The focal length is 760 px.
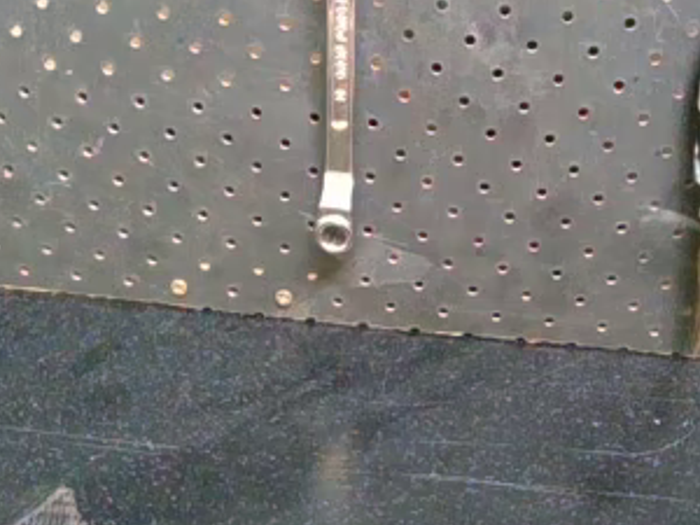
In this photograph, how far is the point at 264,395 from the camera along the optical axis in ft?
1.115

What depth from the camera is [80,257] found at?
392mm

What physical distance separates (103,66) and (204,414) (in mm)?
158

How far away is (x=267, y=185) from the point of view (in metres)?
0.358

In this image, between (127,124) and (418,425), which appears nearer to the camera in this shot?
(418,425)

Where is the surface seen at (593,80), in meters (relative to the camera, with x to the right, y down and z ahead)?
(0.104, -0.077, 0.311)

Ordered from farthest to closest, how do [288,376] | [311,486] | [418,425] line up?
[288,376]
[418,425]
[311,486]

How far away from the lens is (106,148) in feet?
1.188

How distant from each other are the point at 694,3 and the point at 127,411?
289 millimetres

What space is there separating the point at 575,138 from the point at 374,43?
9.7 centimetres

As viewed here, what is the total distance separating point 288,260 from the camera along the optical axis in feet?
1.228

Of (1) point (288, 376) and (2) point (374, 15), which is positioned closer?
(2) point (374, 15)

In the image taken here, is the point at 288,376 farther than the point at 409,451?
Yes

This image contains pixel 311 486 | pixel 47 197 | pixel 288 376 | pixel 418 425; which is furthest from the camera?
pixel 47 197

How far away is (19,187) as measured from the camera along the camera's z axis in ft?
1.244

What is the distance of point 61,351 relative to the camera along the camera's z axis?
1.197 feet

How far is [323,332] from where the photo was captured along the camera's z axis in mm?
379

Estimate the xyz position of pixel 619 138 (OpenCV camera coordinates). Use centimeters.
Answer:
(11.9, -5.4, 32.0)

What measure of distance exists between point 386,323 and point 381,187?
7.3 centimetres

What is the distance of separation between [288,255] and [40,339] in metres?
0.122

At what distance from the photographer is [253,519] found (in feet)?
0.930

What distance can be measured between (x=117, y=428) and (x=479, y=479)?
0.149 metres

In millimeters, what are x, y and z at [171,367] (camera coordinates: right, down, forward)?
(-80, 48, 355)
